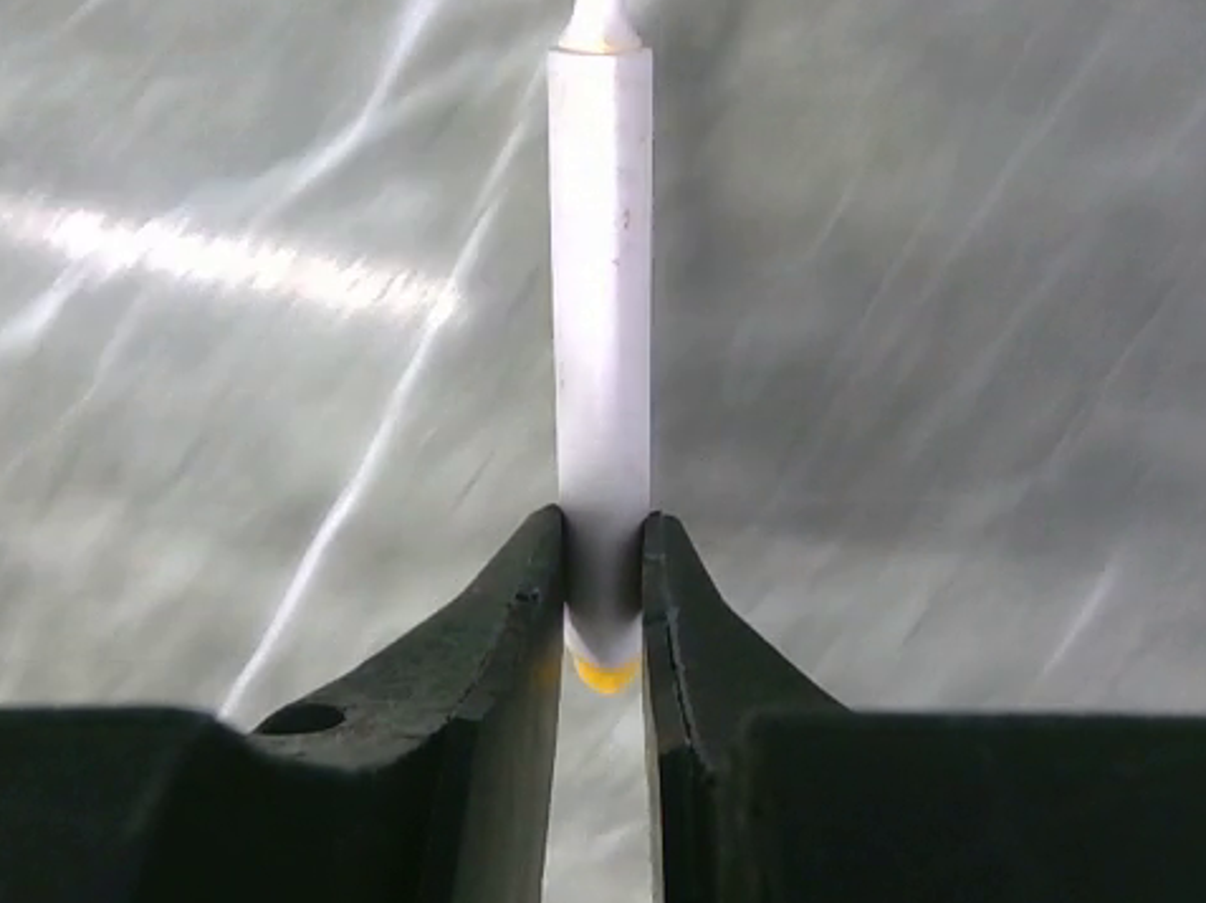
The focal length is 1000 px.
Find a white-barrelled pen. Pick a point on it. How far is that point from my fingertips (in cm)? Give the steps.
Where the fingertips would meet: at (602, 539), depth ≈ 14.9 cm
White-barrelled pen: at (600, 67), depth ≈ 11.5 cm
Ahead = object depth - fingertip depth = 11.5 - 14.9 = -3.4 cm
Right of the fingertips ≈ 0.1 cm
Down from the fingertips ≈ -5.9 cm
Straight-line distance = sqrt(ahead^2 + right^2 + down^2) = sqrt((-3.4)^2 + 0.1^2 + (-5.9)^2) = 6.8 cm
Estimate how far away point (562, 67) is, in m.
0.117
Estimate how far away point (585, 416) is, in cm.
13.4
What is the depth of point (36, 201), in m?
0.159
